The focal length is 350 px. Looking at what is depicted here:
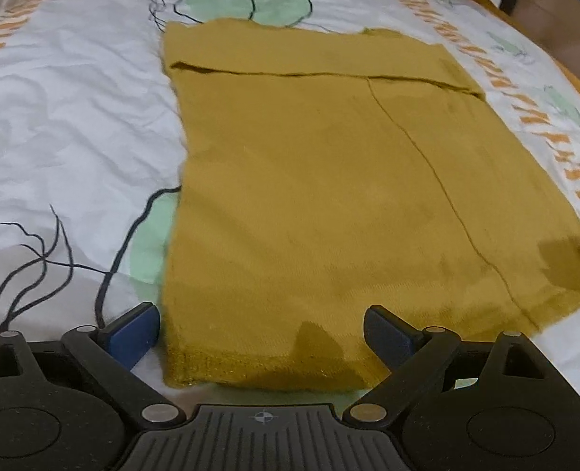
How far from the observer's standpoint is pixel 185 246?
7.28 inches

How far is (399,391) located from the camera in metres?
0.070

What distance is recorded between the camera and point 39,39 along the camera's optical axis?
0.333m

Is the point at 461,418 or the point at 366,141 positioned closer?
the point at 461,418

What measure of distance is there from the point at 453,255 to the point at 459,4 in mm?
935

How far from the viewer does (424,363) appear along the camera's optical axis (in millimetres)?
81

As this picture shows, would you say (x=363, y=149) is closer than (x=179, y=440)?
No

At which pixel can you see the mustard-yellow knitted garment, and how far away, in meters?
(338, 206), 0.235 meters

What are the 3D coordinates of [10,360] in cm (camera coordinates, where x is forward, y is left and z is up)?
(6.9, 7.5, -3.5)

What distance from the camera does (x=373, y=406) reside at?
65mm

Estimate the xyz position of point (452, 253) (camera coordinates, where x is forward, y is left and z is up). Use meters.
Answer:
(0.225, -0.112, -0.012)

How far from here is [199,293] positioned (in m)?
0.168

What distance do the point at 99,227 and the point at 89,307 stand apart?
0.080 m

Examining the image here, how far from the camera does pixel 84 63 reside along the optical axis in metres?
0.302

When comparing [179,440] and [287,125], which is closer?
[179,440]

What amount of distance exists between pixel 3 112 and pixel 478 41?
83.4 centimetres

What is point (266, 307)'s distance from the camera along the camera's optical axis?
175mm

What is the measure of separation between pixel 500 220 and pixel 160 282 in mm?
259
